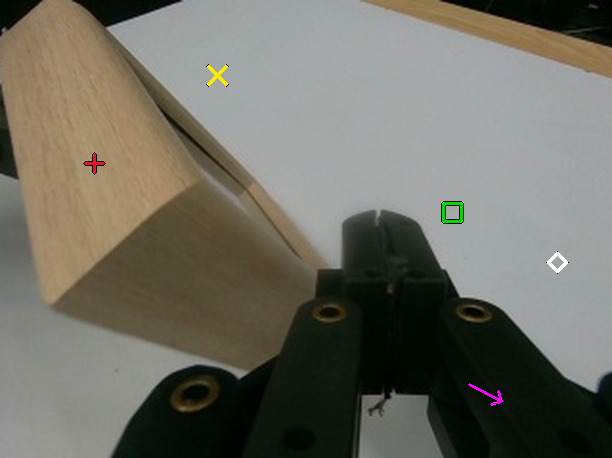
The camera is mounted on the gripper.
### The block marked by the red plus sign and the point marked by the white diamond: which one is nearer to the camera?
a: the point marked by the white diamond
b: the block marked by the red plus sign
b

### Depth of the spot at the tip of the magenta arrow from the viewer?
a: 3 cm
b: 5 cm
b

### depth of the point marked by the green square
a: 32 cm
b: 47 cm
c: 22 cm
c

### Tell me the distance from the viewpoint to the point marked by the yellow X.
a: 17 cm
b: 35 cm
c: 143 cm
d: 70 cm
b

